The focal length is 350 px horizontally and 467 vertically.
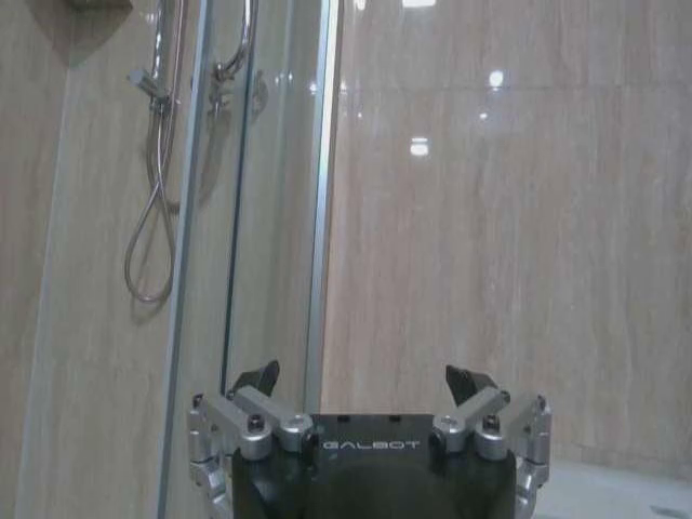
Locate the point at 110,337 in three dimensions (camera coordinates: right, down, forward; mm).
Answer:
(-613, 137, 881)

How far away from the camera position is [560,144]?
0.726 meters

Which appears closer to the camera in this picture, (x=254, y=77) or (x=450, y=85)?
(x=254, y=77)

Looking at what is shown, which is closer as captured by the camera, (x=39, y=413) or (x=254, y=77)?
(x=254, y=77)

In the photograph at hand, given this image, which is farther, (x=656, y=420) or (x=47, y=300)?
(x=47, y=300)

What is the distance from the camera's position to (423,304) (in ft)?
2.448

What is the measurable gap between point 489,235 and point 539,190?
0.123m

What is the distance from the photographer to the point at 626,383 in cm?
66.1

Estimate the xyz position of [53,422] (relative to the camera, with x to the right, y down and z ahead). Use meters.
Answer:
(-0.769, 0.302, 0.891)

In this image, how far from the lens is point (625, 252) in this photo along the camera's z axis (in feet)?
2.242

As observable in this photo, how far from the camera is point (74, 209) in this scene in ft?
3.094

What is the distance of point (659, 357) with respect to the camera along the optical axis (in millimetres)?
656

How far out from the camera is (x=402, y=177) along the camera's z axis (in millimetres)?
783

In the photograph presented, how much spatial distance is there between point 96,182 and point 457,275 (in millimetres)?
953

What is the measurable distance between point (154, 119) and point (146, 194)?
0.146 meters

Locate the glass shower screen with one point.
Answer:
(255,195)

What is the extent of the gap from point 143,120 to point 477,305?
2.986 feet

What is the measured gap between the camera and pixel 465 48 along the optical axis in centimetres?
78.9
